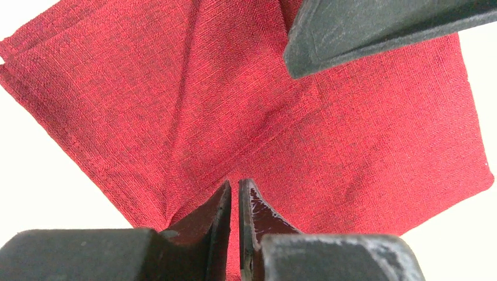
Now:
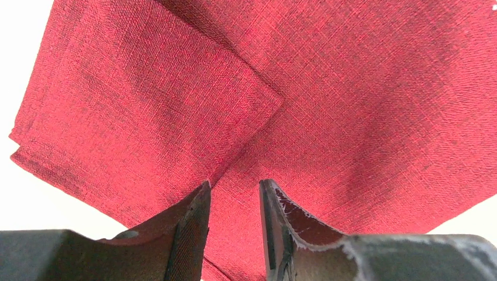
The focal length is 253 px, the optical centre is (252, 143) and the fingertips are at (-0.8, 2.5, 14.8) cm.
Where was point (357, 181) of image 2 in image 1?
[356, 185]
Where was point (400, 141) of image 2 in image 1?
[398, 155]
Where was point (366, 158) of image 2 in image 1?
[369, 166]
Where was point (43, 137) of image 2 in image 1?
[50, 61]
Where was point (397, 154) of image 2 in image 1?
[394, 165]
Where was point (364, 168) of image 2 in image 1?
[365, 174]
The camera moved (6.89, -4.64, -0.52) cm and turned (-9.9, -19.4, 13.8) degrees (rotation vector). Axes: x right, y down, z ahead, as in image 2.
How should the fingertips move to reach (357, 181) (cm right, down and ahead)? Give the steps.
Same point in image 1: (356, 185)
Lens distortion: small
Corrected for the turn = (356, 185) rotated by (9.9, 19.4, -13.8) degrees = (480, 102)
Shift in x = 480 - 357 = 123 px
Pixels from centre = 480 - 252 = 228 px
Depth = (focal length * move right - pixels from centre * move ahead) / shift = (253 * 6.89 - 228 * (-0.52)) / 123 = (1743.17 - (-118.56)) / 123 = 1861.73 / 123 = 15.1 cm
Right of the camera = (x - centre x) * depth / focal length = (357 - 252) * 15.1 / 253 = 6.3 cm
Down from the camera = (y - centre y) * depth / focal length = (181 - 143) * 15.1 / 253 = 2.3 cm
From the fingertips = (right, down, depth) - fingertips = (6.3, 2.3, 15.1) - (-0.8, 2.5, 14.8) = (7.1, -0.2, 0.3) cm
Between the fingers? no
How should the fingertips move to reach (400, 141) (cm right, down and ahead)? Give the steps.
Same point in image 1: (398, 155)
Lens distortion: small
Corrected for the turn = (398, 155) rotated by (9.9, 19.4, -13.8) degrees = (544, 47)
Shift in x = 544 - 400 = 144 px
Pixels from centre = 544 - 252 = 292 px
Depth = (focal length * move right - pixels from centre * move ahead) / shift = (253 * 6.89 - 292 * (-0.52)) / 144 = (1743.17 - (-151.84)) / 144 = 1895.01 / 144 = 13.2 cm
Right of the camera = (x - centre x) * depth / focal length = (400 - 252) * 13.2 / 253 = 7.7 cm
Down from the camera = (y - centre y) * depth / focal length = (141 - 143) * 13.2 / 253 = -0.1 cm
From the fingertips = (right, down, depth) - fingertips = (7.7, -0.1, 13.2) - (-0.8, 2.5, 14.8) = (8.5, -2.6, -1.6) cm
Between the fingers? no
